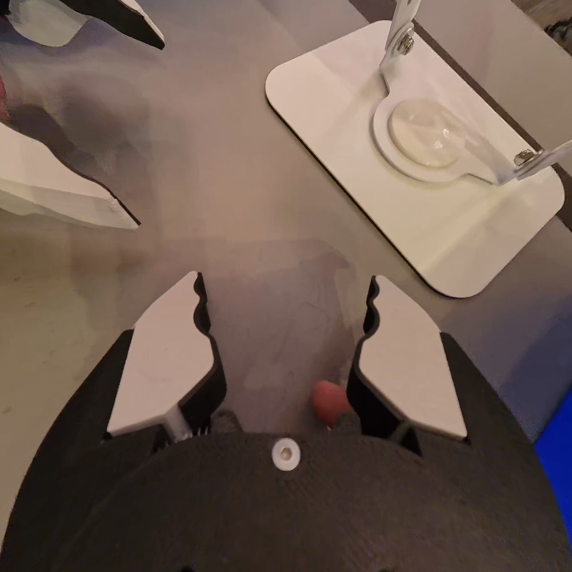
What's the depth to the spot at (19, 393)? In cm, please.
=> 11.8 cm
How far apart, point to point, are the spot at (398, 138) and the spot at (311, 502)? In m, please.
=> 0.215 m
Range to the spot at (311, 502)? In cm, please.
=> 4.4 cm
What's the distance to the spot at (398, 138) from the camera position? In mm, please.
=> 178 mm
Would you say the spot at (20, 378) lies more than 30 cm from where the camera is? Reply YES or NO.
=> NO
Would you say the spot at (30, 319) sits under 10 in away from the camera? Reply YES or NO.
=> YES
